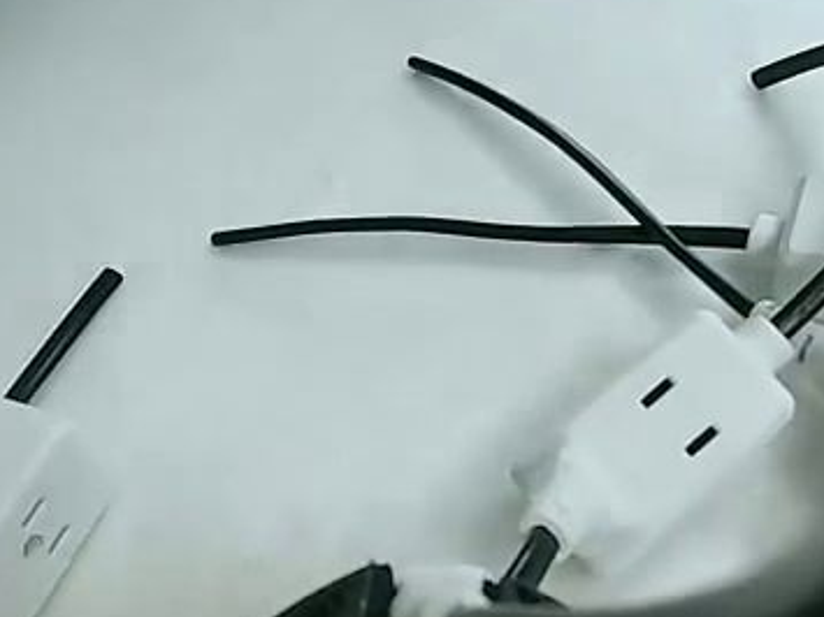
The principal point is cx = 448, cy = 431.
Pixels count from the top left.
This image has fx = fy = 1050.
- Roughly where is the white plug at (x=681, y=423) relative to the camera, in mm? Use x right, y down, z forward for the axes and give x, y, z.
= (42, -2, 191)
